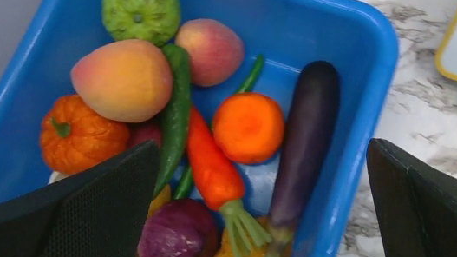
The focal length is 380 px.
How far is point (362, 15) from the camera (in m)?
0.31
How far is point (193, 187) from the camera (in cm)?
40.1
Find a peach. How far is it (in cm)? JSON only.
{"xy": [120, 75], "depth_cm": 29.8}
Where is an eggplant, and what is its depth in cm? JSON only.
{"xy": [314, 106], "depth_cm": 37.3}
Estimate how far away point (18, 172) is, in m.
0.34
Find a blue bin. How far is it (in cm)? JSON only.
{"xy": [301, 25], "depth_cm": 35.4}
